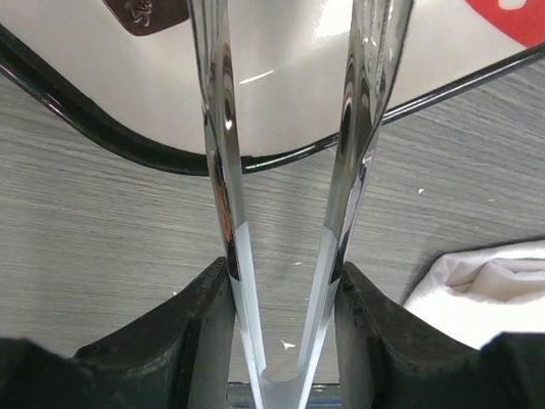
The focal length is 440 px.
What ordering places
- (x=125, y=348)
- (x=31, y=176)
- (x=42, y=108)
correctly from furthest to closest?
(x=31, y=176), (x=42, y=108), (x=125, y=348)

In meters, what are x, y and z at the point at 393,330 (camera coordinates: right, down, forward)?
(0.023, 0.024, 0.081)

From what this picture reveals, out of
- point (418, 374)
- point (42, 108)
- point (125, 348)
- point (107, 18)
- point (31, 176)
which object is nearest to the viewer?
point (418, 374)

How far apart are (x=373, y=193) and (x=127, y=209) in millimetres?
99

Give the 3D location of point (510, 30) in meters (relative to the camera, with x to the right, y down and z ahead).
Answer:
(0.060, -0.044, 0.108)

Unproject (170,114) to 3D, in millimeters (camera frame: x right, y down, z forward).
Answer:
(-28, -25, 124)

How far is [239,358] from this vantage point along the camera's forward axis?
1.128ft

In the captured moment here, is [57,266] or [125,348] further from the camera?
[57,266]

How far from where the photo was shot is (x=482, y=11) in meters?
0.109

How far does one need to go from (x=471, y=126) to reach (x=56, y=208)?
157 mm

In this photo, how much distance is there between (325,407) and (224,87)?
17.38 inches

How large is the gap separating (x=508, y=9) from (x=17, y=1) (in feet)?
0.372

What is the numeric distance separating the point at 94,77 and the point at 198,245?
0.345ft

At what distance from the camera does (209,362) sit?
0.092 meters

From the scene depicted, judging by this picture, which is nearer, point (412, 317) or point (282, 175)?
point (412, 317)

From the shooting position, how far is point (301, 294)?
257 mm

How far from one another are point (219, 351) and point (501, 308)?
0.177 meters

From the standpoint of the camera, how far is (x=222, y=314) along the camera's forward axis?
0.362ft

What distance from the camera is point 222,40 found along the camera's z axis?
0.112m

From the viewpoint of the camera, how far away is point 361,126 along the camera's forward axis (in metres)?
0.119

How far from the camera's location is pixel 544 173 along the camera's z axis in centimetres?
18.0

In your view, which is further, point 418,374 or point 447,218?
point 447,218

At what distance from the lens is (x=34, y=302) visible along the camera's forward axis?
0.235 m
